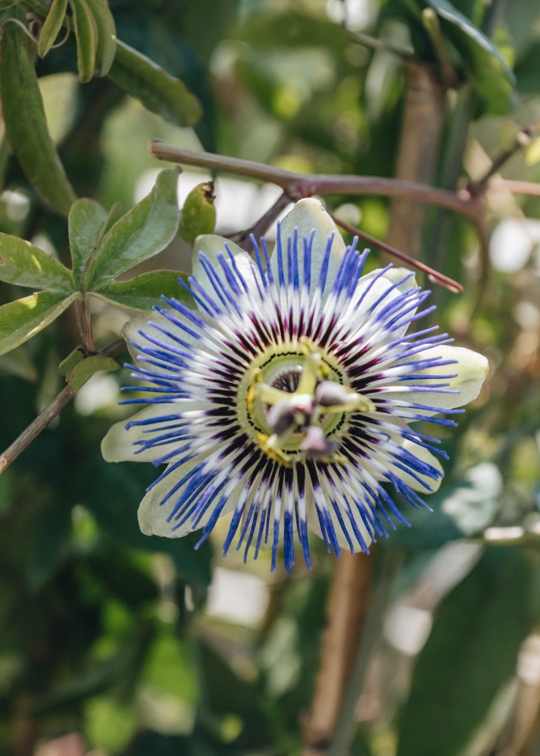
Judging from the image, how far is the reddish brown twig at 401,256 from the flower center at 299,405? The distance is about 0.052 meters.
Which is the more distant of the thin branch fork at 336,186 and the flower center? The thin branch fork is further away.
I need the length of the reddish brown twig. I'd put the reddish brown twig at 0.033 meters.
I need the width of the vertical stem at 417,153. Probably around 0.010 meters.
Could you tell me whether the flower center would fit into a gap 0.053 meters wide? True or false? True.
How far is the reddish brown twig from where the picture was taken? I'd estimate 0.272 meters.
